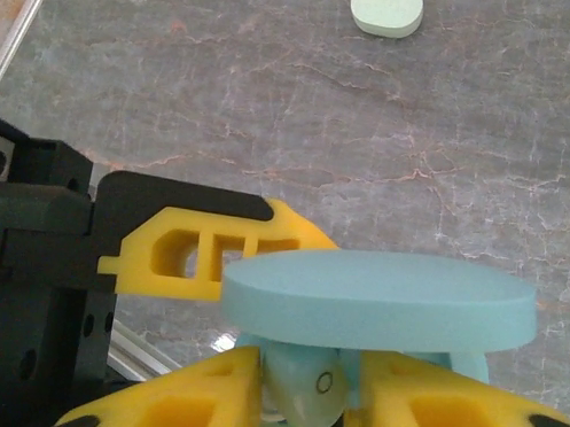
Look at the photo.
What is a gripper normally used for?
Grasping and holding objects.
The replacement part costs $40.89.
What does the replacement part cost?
The replacement part costs $40.89.
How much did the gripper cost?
I can't tell its cost from the photo.
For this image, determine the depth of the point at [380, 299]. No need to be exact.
About 70mm.
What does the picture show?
A black and yellow gripper is close to a light blue object with a flat rounded top, above a grey veined surface with a small pale green piece on it.
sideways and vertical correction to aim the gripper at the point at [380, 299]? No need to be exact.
11mm to the right, 28mm up.
